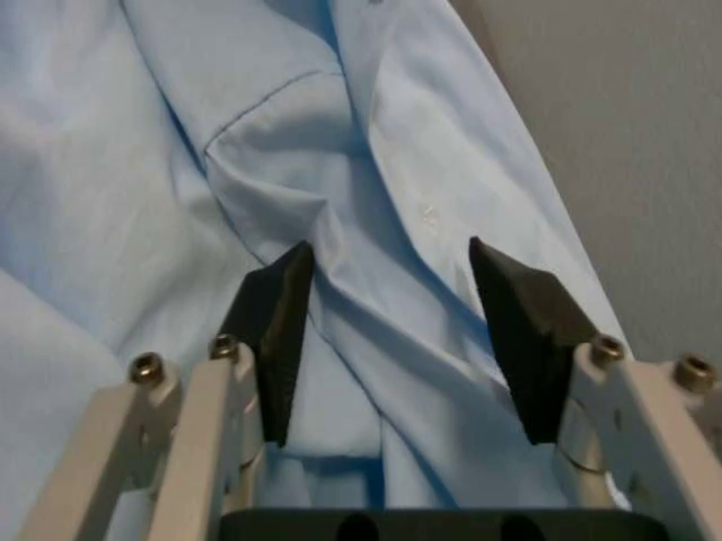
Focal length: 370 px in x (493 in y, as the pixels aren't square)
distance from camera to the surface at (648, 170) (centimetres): 33.8
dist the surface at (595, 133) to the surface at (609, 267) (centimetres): 10.5
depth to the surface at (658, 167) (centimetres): 33.2
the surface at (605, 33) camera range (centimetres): 36.6
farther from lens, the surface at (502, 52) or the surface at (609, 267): surface at (502, 52)
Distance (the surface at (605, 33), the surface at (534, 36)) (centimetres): 8.0
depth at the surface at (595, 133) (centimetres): 37.5
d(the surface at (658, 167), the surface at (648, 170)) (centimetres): 0.8
